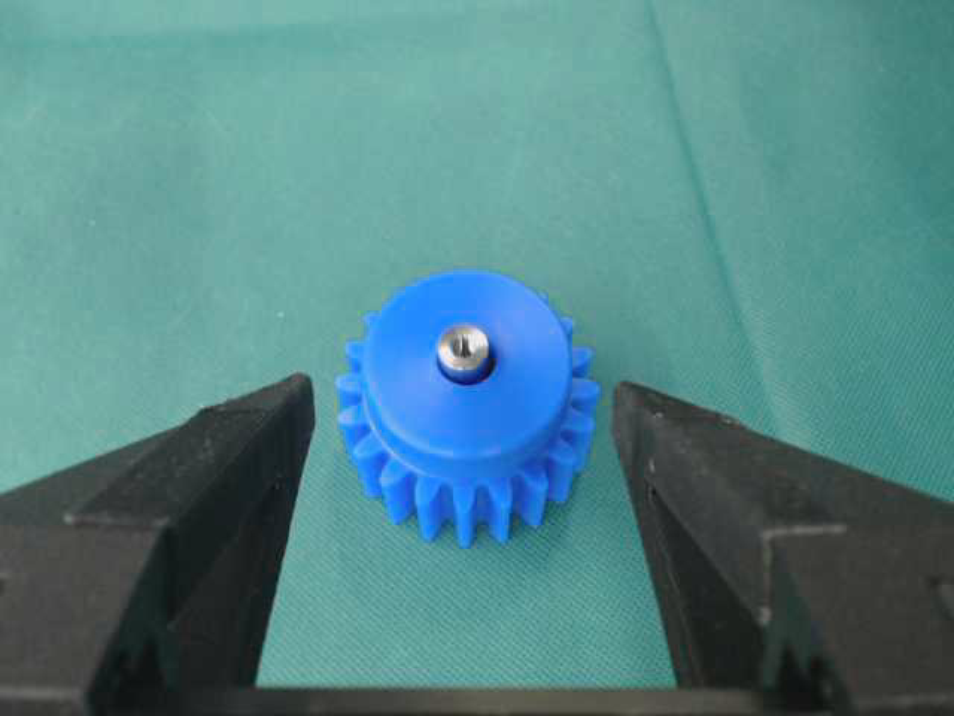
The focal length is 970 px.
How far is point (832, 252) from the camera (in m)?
0.290
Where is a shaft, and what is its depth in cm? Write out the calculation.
Position in the image: (464, 349)
Edges: (465, 324), (465, 385)
Apparent size = 385 - 324 = 61 px
Actual size ≈ 1.4 cm
Depth = focal length × actual size / apparent size = 970 × 1.4 / 61 = 22.3 cm
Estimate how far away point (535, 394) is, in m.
0.221
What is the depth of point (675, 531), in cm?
13.5
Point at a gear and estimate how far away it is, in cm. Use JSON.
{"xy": [464, 425], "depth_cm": 21.7}
